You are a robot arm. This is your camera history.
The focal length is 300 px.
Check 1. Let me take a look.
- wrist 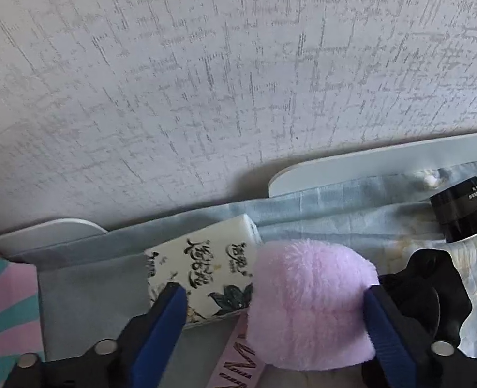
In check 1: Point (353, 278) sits 10.3 cm from the camera.
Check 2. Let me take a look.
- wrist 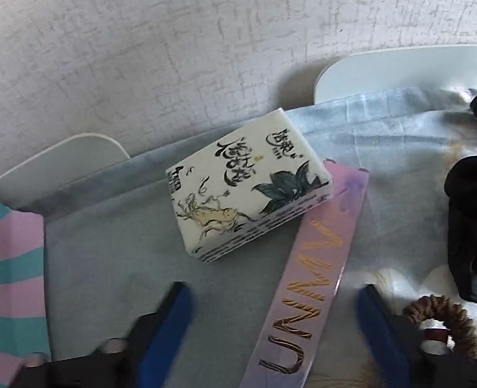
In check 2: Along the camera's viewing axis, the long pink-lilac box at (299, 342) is 11.7 cm out.
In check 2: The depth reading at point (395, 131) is 16.6 cm.
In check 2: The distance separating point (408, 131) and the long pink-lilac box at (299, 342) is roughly 14.2 cm.
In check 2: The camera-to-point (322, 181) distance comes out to 12.6 cm.
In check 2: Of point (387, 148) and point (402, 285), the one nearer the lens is point (402, 285).
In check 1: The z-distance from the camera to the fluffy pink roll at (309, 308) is 10.0 cm.
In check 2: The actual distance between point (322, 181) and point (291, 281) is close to 4.7 cm.
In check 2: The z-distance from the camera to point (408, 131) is 16.5 cm.
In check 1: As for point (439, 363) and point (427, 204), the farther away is point (427, 204).
